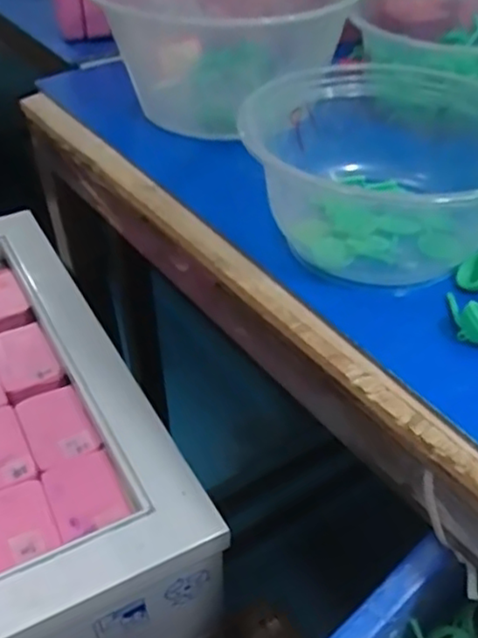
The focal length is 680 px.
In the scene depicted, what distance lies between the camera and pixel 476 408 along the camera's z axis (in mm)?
255

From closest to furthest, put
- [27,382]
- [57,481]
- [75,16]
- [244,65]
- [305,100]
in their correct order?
1. [305,100]
2. [244,65]
3. [57,481]
4. [27,382]
5. [75,16]

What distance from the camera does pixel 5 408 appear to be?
0.491 meters

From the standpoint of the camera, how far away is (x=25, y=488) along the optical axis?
0.436m

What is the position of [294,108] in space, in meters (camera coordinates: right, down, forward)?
(0.028, -0.105, 0.348)

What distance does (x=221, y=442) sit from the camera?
135.3cm

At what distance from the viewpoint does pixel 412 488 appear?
10.89 inches

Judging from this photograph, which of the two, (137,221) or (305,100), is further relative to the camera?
(137,221)

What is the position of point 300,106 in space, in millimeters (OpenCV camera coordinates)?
(31, -107, 351)

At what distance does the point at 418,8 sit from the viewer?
0.559 m

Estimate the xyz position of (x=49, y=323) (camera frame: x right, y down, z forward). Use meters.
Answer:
(-0.158, 0.004, 0.568)

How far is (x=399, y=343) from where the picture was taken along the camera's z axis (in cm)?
28.9

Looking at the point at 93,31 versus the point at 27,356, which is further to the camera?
the point at 93,31

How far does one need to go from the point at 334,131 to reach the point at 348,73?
29 millimetres

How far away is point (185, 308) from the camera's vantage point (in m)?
1.317

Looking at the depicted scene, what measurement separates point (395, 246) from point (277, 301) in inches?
2.56

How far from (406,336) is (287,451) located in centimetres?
84.6

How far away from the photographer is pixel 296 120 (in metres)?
0.351

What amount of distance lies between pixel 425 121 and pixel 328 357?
6.40 inches

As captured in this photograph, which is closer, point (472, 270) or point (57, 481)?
point (472, 270)

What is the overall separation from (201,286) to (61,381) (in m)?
0.196

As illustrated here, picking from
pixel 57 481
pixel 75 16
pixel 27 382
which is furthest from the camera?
pixel 75 16

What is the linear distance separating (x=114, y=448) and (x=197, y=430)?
0.901m
